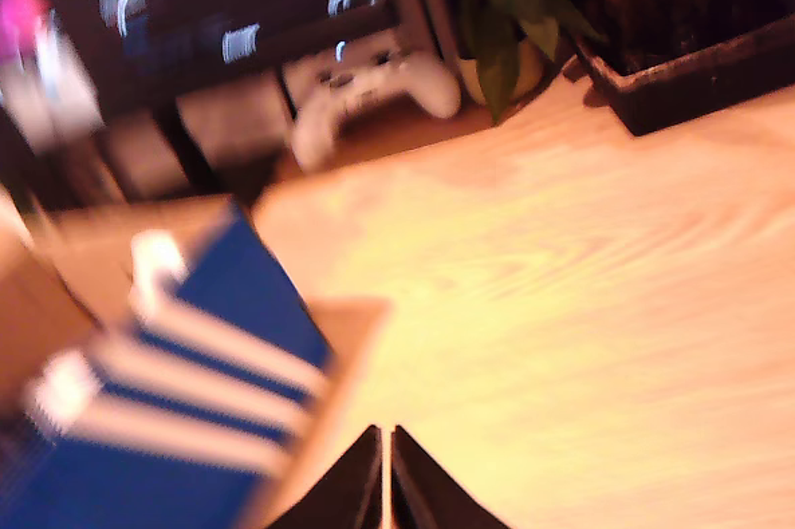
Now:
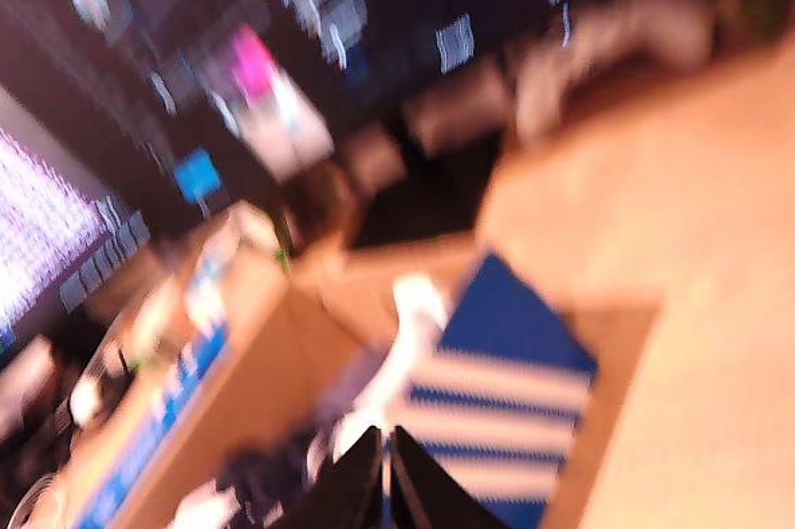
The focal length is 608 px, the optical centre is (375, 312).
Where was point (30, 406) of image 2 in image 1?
out of view
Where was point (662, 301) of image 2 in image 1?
[385, 308]
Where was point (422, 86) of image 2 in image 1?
[203, 82]
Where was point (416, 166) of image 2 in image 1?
[191, 170]
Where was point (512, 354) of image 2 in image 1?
[249, 325]
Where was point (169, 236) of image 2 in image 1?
out of view
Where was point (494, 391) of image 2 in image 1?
[225, 356]
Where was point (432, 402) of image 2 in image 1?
[156, 350]
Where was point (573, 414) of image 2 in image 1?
[300, 395]
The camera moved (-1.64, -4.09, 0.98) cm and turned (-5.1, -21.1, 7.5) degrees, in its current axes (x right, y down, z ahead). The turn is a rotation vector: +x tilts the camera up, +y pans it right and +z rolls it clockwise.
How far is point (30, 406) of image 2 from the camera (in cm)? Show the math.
Same point in image 1: out of view, so can't triangulate
Estimated depth ≈ 91.4 cm
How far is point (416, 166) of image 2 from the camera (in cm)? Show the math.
Same point in image 1: (191, 170)
Lens distortion: small
Without the rotation = (191, 170) rotated by (5.1, 21.1, -7.5) degrees = (398, 130)
Parallax in y = 130 − 166 = -36 px
Pixels from centre = 130 − 312 = -182 px
Depth = (focal length × move down − pixels from centre × move ahead) / parallax = (608 × (-4.09) − (-182) × 0.98) / (-36) = (-2486.72 − (-178.36)) / (-36) = -2308.36 / (-36) = 64.1 cm
